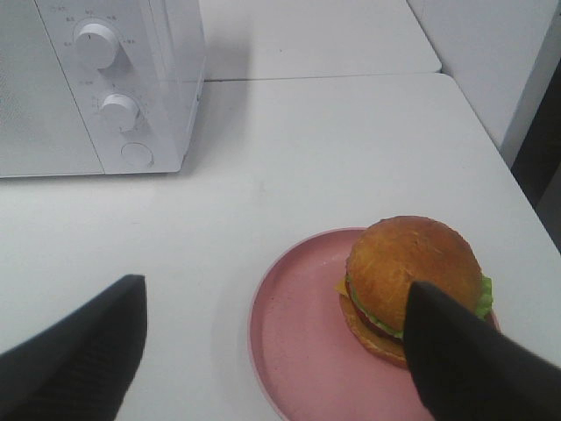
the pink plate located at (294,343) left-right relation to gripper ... Right
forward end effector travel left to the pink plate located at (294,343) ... 0.20 m
